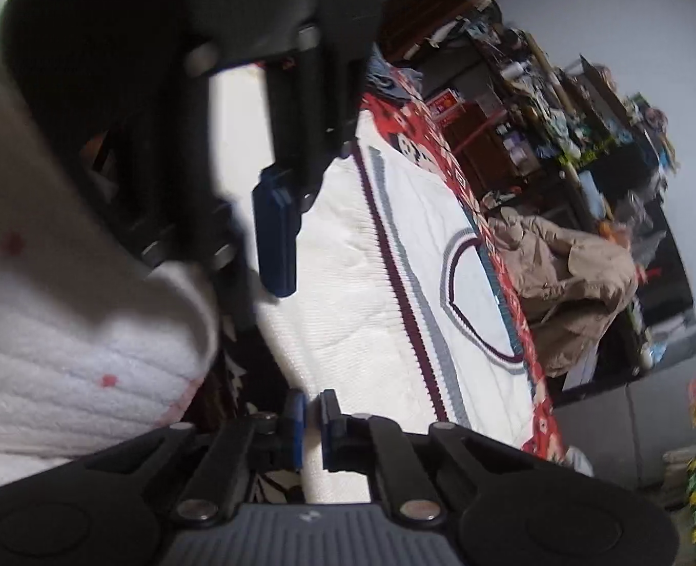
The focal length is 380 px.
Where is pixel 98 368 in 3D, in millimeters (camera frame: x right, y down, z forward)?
(-88, 30, 112)

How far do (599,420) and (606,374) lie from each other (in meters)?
0.21

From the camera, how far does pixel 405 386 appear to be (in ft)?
0.81

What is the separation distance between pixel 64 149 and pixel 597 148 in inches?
86.83

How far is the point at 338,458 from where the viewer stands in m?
0.10

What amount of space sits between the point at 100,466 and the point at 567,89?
255.1cm

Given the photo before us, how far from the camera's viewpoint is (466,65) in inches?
90.16

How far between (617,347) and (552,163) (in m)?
0.93

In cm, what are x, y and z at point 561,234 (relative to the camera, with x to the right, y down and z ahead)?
(76.6, -18.0, 119.7)

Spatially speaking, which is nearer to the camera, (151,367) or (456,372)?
(151,367)

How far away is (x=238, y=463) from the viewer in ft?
0.23

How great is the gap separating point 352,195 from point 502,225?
100.1cm

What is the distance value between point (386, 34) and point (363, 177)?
2.60m

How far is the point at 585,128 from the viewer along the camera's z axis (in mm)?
1755

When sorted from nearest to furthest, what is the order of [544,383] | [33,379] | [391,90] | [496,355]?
1. [33,379]
2. [496,355]
3. [391,90]
4. [544,383]

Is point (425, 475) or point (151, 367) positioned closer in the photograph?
point (425, 475)

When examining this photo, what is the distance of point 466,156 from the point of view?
6.336 feet

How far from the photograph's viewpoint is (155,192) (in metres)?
0.08

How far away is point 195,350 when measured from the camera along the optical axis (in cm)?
15.1

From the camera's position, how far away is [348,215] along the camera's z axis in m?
0.28

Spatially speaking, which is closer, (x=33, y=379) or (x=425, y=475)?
(x=425, y=475)

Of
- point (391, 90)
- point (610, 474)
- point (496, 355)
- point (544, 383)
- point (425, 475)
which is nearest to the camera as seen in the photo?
point (425, 475)

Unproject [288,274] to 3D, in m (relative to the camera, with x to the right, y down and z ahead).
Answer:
(-0.023, -0.004, 0.147)
